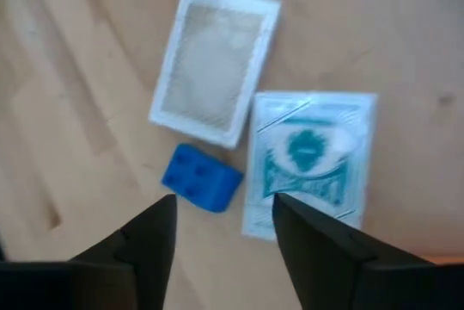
How far off is the teal-printed white packet at (x=311, y=130) from the fingertips in each gripper direction (centimeters)? Use signs: + is right and down and forward. [5.5, -1.4, 5.8]
The gripper needs to line up with the small blue brick at (x=204, y=180); what side-to-side move does that take (centimeters)? Use signs: + is right. -0.6
How far ahead of your fingertips is the small blue brick at (x=204, y=180), counting only the way the gripper faces (centimeters)? 7.1
